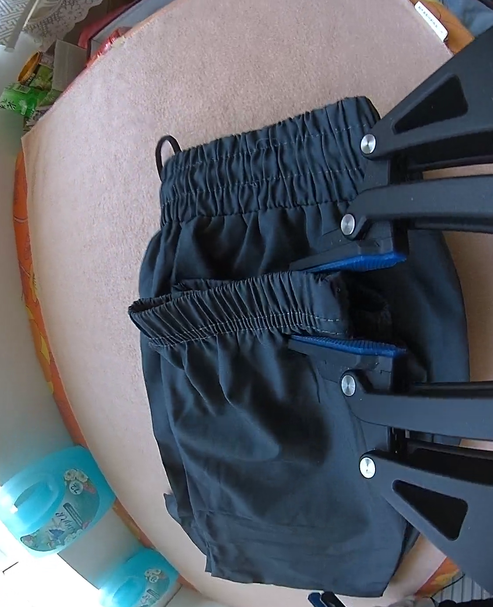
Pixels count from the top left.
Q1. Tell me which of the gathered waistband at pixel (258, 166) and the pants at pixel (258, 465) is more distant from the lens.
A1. It would be the pants.

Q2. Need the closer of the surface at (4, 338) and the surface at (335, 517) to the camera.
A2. The surface at (335, 517) sits closer.

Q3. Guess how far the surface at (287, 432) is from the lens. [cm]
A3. The camera is 12.6 cm from the surface at (287, 432).

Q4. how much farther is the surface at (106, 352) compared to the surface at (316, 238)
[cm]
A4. The gap is 12.8 cm.

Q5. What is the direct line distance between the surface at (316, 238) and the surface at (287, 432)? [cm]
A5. approx 9.4 cm

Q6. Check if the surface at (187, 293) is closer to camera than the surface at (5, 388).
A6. yep

